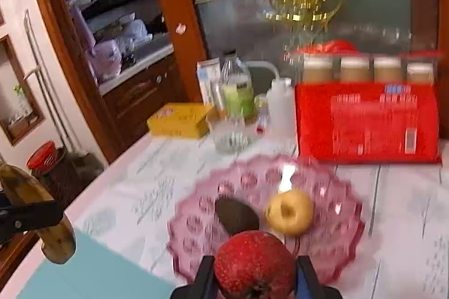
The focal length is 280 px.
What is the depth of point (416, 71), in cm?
41.8
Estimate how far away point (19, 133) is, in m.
1.197
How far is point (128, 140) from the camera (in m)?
1.495
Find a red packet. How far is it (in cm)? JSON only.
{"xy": [372, 122], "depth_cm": 46.0}
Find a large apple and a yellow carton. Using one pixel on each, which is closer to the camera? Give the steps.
Large apple: at (253, 266), depth ≈ 10.2 cm
Yellow carton: at (179, 119), depth ≈ 69.6 cm
Comparison: 10.2 < 69.6
Closer to the camera: large apple
